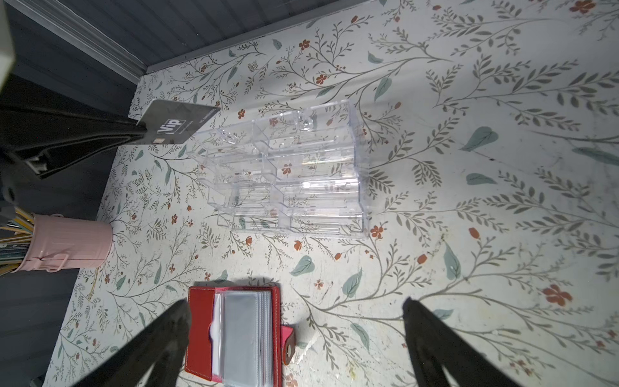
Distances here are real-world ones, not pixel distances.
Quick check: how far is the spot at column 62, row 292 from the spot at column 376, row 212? approx. 0.739 meters
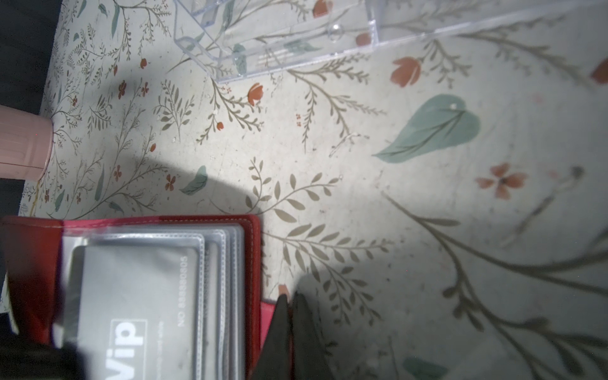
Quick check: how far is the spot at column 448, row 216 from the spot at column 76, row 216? approx. 0.334 meters
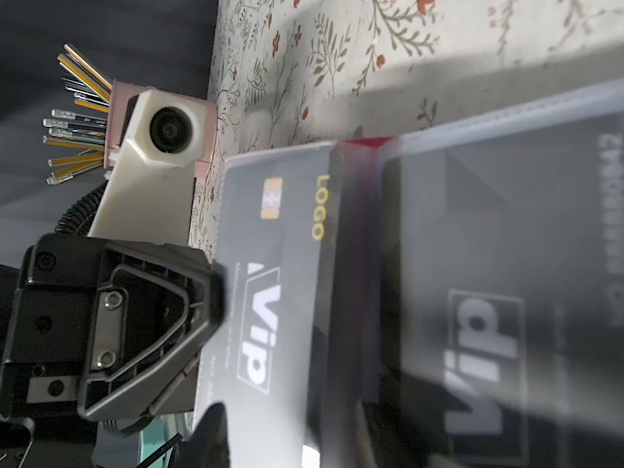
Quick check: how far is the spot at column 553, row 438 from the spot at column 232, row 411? approx. 0.080 meters
